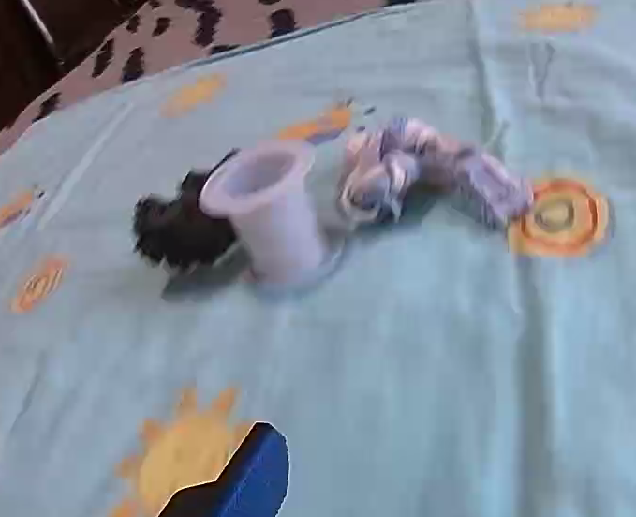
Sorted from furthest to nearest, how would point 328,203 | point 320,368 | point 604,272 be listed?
point 328,203
point 320,368
point 604,272

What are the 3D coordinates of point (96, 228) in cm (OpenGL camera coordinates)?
(-14.2, 1.9, -34.6)

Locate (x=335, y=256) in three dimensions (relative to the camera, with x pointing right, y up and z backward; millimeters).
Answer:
(7, 1, -238)

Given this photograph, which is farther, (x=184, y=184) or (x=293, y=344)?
(x=184, y=184)

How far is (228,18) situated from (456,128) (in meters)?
0.481

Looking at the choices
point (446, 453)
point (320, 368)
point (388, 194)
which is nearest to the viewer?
point (446, 453)

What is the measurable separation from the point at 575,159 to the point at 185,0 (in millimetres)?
818

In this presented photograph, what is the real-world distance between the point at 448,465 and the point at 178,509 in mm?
87

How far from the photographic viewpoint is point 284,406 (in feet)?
0.626

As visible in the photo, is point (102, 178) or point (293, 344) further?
point (102, 178)

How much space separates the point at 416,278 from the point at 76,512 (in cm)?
15.7

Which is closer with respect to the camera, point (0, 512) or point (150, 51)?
point (0, 512)

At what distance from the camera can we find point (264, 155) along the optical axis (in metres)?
0.242

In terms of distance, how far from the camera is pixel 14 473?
21.6 cm

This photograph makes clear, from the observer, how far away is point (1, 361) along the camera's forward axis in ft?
0.923

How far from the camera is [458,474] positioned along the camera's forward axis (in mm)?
146

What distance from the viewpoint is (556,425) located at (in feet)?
0.469

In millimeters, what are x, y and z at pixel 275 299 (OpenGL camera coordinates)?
(-17, -16, -234)

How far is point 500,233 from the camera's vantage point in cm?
20.9

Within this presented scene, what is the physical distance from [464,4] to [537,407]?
352 mm

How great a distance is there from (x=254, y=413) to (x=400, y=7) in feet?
1.218

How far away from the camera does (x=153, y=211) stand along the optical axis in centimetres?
24.0

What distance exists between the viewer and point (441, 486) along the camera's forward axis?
145mm
